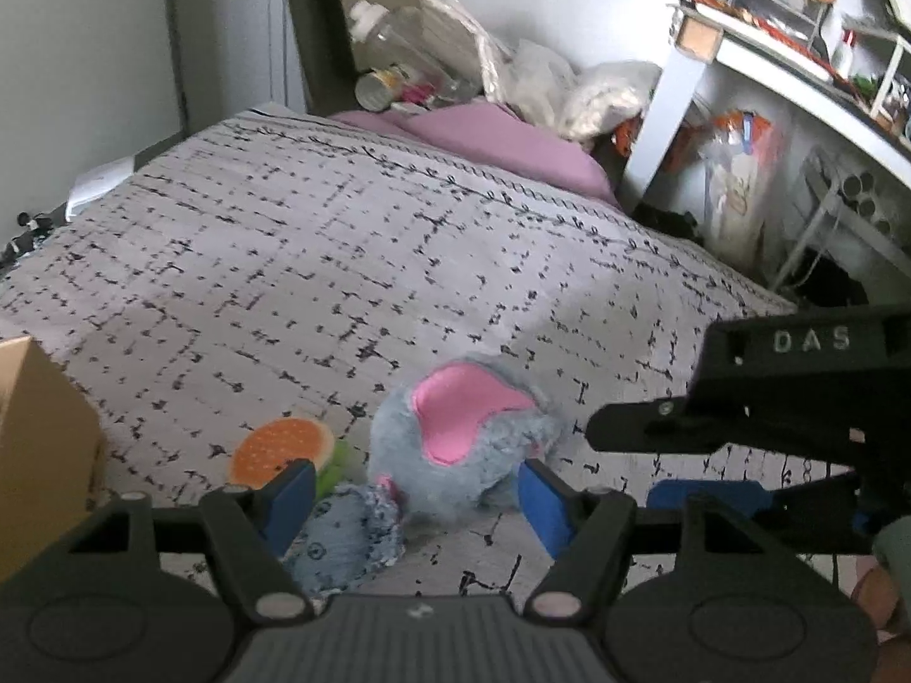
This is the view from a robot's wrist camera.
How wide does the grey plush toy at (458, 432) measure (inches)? About 2.9 in.
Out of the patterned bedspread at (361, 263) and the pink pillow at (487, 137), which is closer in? The patterned bedspread.
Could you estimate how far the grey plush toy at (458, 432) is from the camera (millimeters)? About 192 mm.
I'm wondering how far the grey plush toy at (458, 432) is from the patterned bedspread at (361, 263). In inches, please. About 8.2 in.
